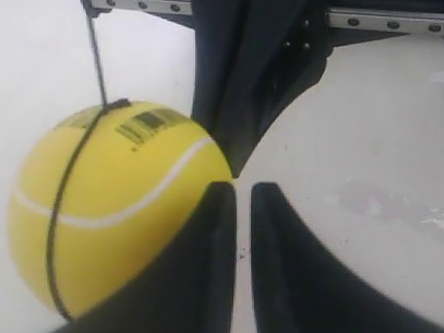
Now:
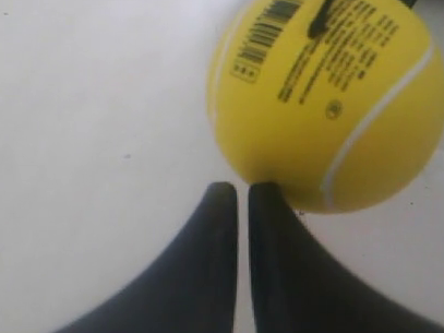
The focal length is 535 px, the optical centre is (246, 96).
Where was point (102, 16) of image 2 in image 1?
[65, 66]
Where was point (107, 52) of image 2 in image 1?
[67, 102]
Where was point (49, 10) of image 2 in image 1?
[15, 62]
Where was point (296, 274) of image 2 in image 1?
on the gripper
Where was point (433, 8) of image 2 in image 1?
[384, 42]
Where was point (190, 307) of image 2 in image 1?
on the gripper
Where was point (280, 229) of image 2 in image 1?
on the gripper
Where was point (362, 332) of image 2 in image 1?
on the gripper
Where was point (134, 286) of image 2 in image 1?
on the gripper
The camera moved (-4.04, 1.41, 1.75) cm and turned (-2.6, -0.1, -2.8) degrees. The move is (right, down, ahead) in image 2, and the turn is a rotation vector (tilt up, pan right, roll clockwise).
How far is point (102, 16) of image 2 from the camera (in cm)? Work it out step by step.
Match in image 1: (65, 66)
Lens distortion: small
With the camera's turn undone = (65, 66) rotated by (2.6, 0.1, 2.8) degrees = (68, 33)
Disparity in x = 68 - 102 = -34 px
Pixels from centre = 68 - 246 = -178 px
Depth = (focal length * move right - pixels from centre * move ahead) / disparity = (535 * (-4.04) - (-178) * 1.75) / (-34) = (-2161.4 - (-311.5)) / (-34) = -1849.9 / (-34) = 54.4 cm
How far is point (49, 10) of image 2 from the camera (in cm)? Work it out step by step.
Match in image 1: (15, 62)
Lens distortion: small
With the camera's turn undone = (15, 62) rotated by (2.6, 0.1, 2.8) degrees = (18, 26)
Disparity in x = 18 - 49 = -31 px
Pixels from centre = 18 - 246 = -228 px
Depth = (focal length * move right - pixels from centre * move ahead) / disparity = (535 * (-4.04) - (-228) * 1.75) / (-31) = (-2161.4 - (-399)) / (-31) = -1762.4 / (-31) = 56.9 cm
